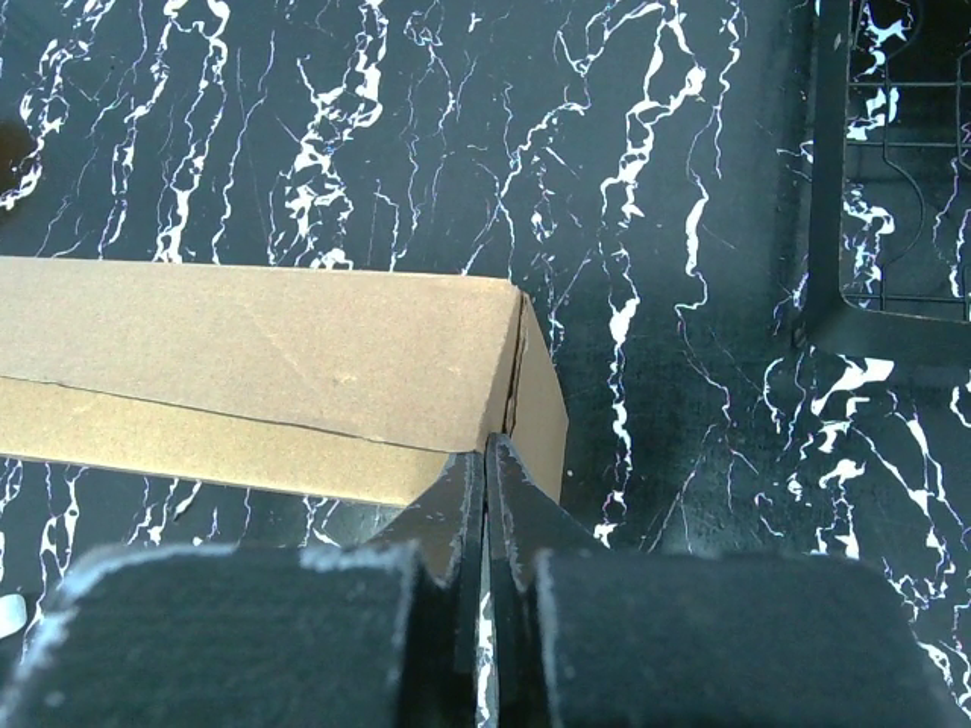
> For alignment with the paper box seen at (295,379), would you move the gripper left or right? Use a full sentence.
For alignment with the paper box, the direction of travel is left.
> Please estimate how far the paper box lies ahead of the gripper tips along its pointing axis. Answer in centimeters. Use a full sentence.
The along-axis distance from the fingertips to the paper box works out to 1.8 cm.
